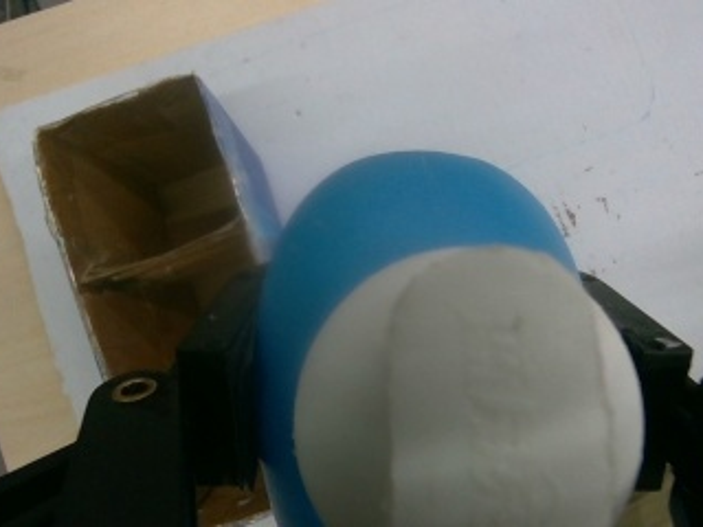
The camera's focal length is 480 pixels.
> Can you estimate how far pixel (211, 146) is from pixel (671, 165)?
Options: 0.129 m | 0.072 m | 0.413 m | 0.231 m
0.413 m
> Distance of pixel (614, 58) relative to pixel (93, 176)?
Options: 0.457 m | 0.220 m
0.457 m
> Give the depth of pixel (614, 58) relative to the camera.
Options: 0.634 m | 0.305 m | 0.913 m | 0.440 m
0.440 m
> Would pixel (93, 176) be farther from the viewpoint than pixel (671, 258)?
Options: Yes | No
No
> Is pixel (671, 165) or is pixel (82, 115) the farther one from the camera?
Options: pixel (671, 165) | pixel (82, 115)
pixel (671, 165)
